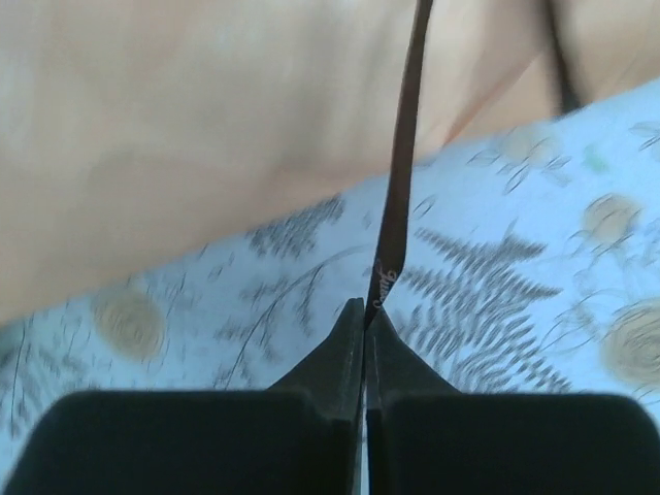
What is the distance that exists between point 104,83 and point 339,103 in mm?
100

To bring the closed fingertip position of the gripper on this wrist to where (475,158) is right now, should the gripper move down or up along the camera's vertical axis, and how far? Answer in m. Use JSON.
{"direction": "up", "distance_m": 0.053}

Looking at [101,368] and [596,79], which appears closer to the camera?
[596,79]

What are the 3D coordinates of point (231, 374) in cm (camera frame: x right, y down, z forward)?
(-4.7, 6.2, 22.1)

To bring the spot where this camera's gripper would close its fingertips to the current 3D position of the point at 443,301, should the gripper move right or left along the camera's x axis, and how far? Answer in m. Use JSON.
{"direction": "right", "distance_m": 0.034}

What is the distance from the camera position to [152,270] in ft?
0.703

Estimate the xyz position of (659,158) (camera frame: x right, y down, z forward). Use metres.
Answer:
(0.114, -0.031, 0.142)

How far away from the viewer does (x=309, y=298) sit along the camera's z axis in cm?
19.7

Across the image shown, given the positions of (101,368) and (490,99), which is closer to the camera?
(490,99)

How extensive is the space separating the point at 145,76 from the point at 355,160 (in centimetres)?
9.1

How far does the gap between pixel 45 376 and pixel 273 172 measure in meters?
0.181

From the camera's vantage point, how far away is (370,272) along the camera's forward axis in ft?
0.599

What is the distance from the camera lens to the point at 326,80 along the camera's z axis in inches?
6.53

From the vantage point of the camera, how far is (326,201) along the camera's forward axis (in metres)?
0.181

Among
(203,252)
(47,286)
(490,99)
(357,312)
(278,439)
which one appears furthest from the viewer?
(47,286)

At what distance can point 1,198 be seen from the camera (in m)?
0.224

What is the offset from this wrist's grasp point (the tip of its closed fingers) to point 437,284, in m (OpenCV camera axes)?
(0.031, -0.005, 0.030)

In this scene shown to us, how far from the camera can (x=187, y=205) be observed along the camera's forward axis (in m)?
0.198

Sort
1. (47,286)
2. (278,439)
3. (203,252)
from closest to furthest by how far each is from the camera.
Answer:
(278,439), (203,252), (47,286)

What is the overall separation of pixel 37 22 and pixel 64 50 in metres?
0.014

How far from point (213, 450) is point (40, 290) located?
24.4 centimetres

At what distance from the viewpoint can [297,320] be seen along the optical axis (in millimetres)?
202

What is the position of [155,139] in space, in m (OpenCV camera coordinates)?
(-0.072, -0.045, 0.193)

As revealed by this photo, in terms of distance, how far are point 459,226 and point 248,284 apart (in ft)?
0.316

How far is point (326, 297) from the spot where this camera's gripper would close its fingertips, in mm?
48

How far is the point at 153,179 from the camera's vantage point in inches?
7.84

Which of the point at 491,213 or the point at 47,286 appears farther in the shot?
the point at 47,286
